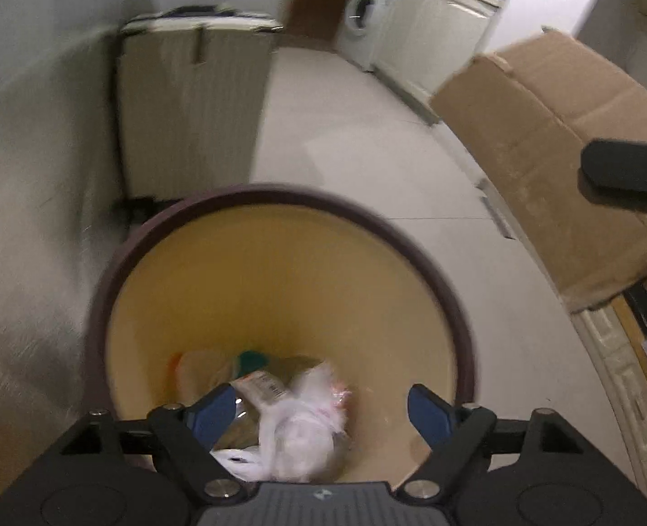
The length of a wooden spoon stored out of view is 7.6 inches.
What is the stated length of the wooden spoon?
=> The stated length of the wooden spoon is 7.6 inches.
What is the distance between the camera and the round bin near (414, 248)? A rough figure will do.
=> From the viewpoint of this photo, the round bin near (414, 248) is 258 mm away.
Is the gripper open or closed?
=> The gripper is open.
I want to know how far the brown box near (541, 161) is from the camera. A rough figure will do.
=> The brown box near (541, 161) appears at a camera distance of 113 mm.
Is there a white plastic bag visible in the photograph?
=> Yes, a white plastic bag is visible.
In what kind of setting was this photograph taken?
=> The photograph was taken indoors, in a room with a pale tiled floor.
